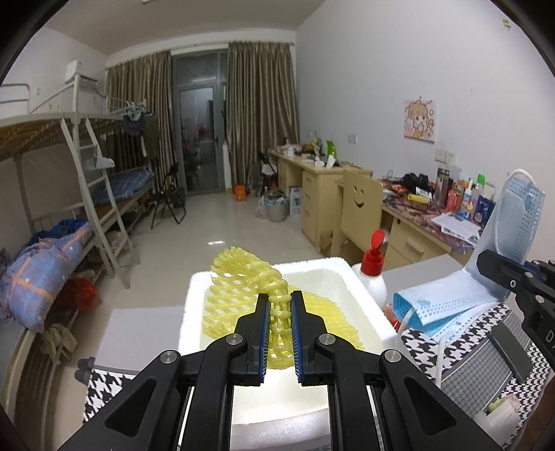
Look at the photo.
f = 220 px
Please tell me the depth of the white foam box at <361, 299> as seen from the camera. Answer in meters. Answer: Approximately 0.18 m
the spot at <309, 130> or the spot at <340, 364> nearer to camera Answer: The spot at <340, 364>
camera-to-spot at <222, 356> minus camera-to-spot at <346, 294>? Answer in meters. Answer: Approximately -0.14 m
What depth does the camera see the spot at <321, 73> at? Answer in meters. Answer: Approximately 2.30 m
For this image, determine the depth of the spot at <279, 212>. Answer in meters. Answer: Approximately 2.48 m
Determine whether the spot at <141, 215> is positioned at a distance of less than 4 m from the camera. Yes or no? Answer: Yes
